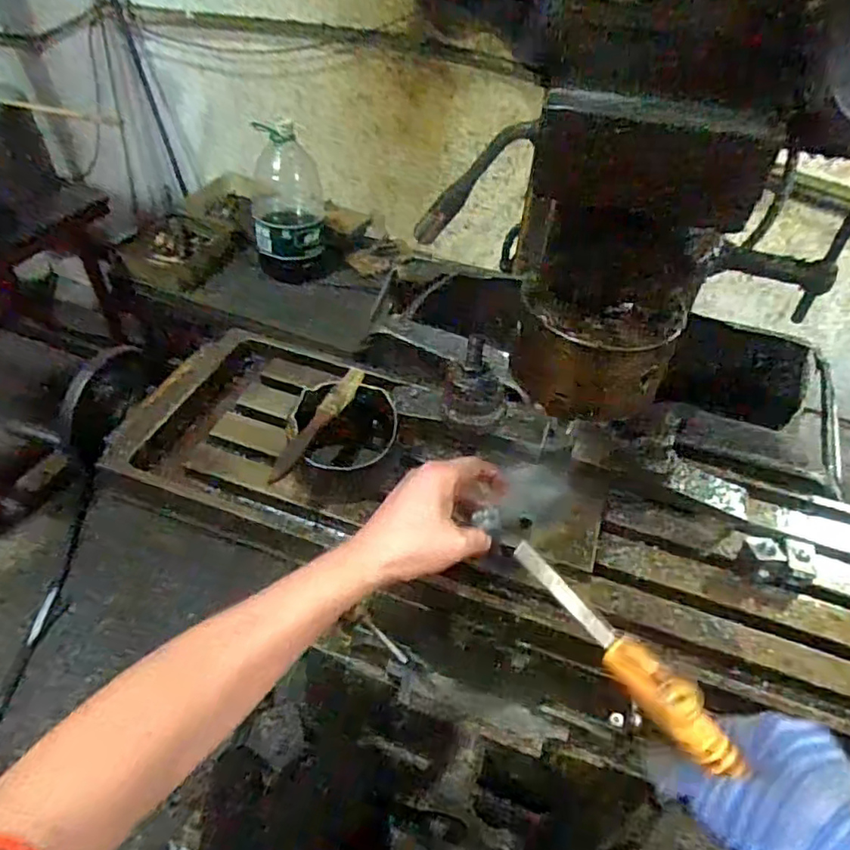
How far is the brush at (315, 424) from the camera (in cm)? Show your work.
Edge pixels: (363, 370), (268, 482)
True span across the line of sight ≈ 13.5 cm
Span in pixels = √((363 − 268)² + (482 − 370)²) = 147 px
Focal length ≈ 610 px
Depth = focal length × true span / span in pixels = 610 × 13.5 / 147 = 56.0 cm
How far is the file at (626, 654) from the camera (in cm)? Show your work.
Edge pixels: (513, 550), (744, 772)
True span across the line of sight ≈ 17.8 cm
Span in pixels = √((744 − 513)² + (772 − 550)²) = 320 px
Depth = focal length × true span / span in pixels = 610 × 17.8 / 320 = 33.9 cm
